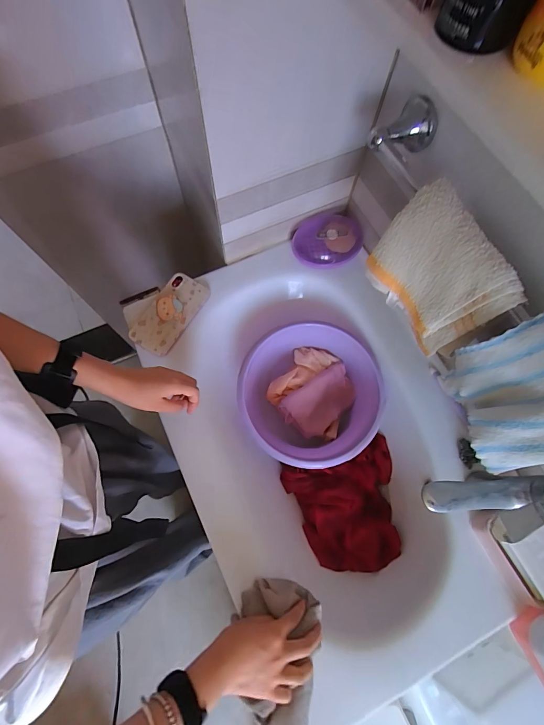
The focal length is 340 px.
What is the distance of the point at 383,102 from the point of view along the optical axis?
47.1 cm

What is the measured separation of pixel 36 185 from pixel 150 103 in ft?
0.922

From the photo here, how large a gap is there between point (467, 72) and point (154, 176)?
0.670 metres

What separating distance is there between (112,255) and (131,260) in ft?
0.149

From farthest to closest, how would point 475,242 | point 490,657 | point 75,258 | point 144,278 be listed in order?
1. point 144,278
2. point 75,258
3. point 490,657
4. point 475,242

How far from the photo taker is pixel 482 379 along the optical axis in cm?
38.0

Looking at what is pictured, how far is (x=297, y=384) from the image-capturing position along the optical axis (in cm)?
64.8

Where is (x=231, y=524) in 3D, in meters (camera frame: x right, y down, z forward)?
(-0.061, 0.248, 0.516)

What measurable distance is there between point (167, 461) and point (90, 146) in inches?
25.40

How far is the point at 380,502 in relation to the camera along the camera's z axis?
63.7 centimetres

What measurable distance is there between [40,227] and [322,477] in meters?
0.813

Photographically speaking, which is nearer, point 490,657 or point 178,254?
point 490,657

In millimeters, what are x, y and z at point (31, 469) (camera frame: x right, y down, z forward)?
(-195, 87, 274)

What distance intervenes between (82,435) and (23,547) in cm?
15.6

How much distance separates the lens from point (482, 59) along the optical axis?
251 millimetres

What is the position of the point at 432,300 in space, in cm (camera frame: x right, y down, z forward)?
(19.6, -7.5, 41.1)

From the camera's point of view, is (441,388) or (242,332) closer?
(441,388)

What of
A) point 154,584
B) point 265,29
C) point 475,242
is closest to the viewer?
point 475,242

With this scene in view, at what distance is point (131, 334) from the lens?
573mm

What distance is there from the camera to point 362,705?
449mm

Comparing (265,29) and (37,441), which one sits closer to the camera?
(37,441)

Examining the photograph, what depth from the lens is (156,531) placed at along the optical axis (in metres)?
0.575

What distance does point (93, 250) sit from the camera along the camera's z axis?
2.804ft
